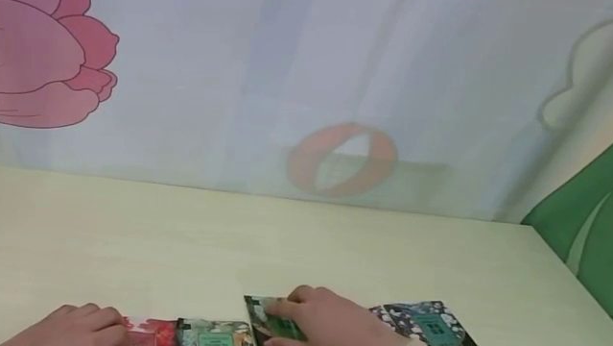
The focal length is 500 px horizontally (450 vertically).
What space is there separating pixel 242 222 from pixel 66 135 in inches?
10.51

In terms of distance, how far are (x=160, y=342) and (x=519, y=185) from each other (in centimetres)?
56.8

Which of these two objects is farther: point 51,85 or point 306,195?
point 306,195

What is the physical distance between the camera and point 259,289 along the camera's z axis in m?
0.565

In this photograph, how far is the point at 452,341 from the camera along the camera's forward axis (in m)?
0.586

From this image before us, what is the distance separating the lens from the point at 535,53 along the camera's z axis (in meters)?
0.653

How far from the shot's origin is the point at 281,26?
57.0cm

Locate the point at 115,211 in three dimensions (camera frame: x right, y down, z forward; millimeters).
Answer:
(-243, 56, 602)

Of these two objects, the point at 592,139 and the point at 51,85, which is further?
the point at 592,139

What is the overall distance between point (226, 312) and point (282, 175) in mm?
243

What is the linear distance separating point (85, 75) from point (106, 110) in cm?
5.8

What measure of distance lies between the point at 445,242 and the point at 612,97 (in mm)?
281

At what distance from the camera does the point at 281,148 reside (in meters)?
0.670

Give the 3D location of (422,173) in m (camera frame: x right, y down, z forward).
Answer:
(0.152, 0.000, 0.734)

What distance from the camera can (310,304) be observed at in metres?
0.478

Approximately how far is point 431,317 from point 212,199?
1.013 ft

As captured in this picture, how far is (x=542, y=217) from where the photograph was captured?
844 mm

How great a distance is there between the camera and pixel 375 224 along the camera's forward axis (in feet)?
2.419

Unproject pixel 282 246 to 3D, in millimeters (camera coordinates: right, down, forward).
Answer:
(-31, 102, 640)

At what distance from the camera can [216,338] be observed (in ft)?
1.593
